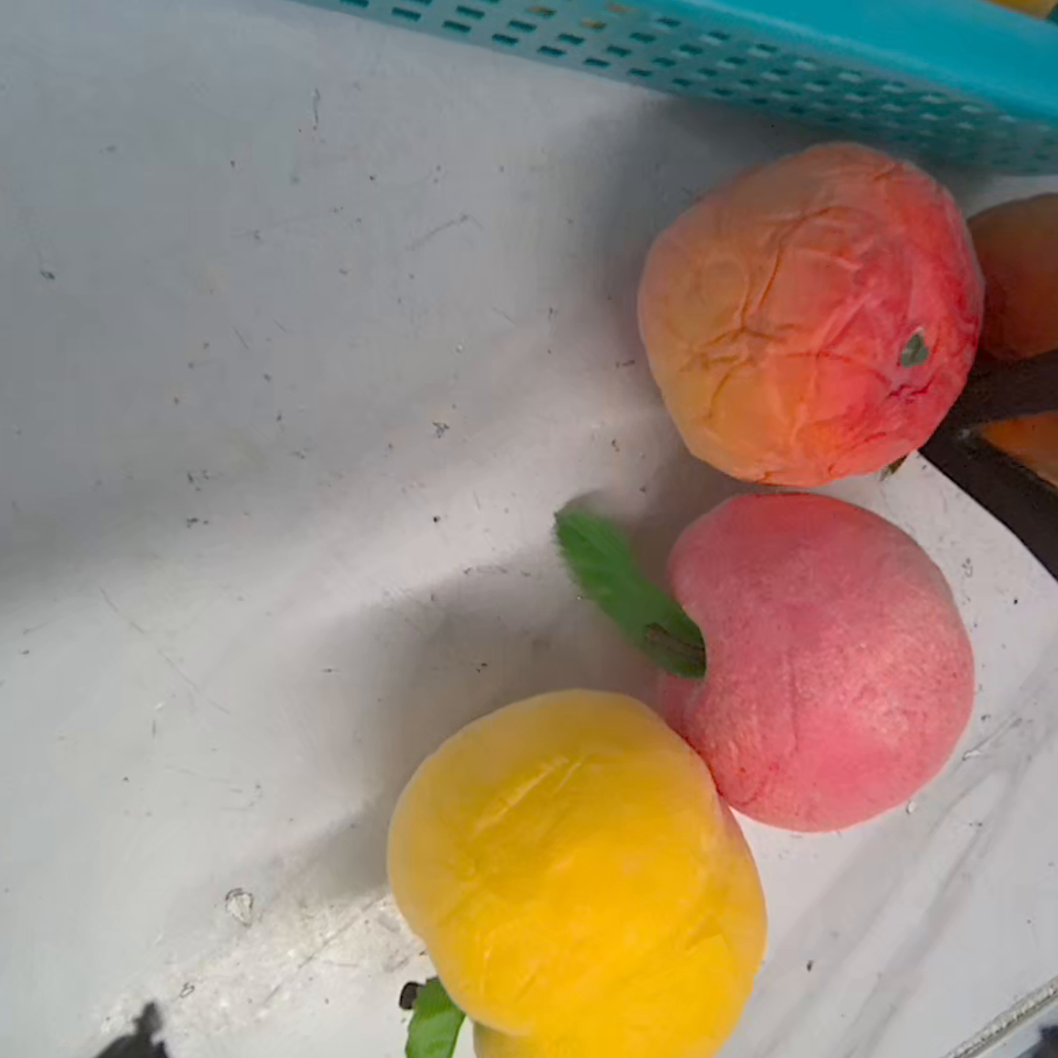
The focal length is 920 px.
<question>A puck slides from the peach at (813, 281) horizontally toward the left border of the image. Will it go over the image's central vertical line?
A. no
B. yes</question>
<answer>B</answer>
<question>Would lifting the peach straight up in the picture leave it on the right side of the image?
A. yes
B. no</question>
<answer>A</answer>
